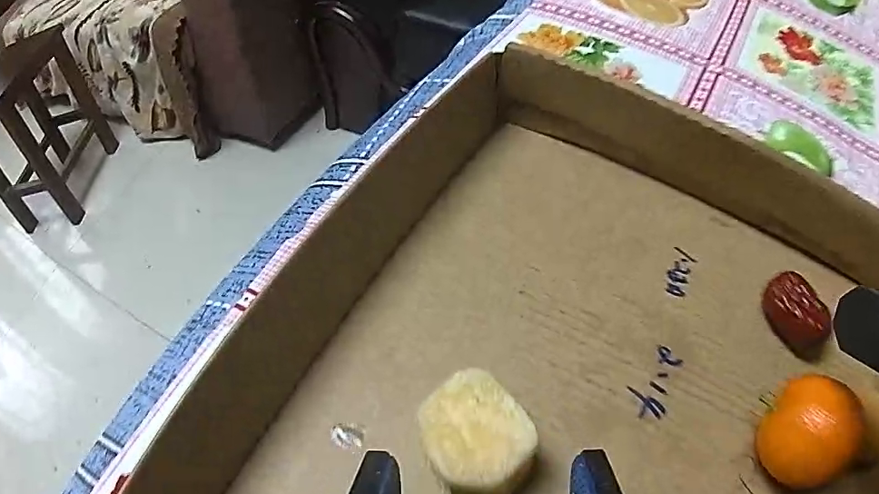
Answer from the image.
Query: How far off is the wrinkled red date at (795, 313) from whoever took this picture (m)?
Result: Roughly 0.179 m.
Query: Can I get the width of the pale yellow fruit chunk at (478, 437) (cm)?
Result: Roughly 3.3 cm.
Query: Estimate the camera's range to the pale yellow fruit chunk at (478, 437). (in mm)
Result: Roughly 142 mm.
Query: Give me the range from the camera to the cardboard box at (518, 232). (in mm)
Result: Roughly 211 mm.
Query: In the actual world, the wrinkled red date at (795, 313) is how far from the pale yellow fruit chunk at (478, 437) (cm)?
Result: Roughly 12.4 cm.
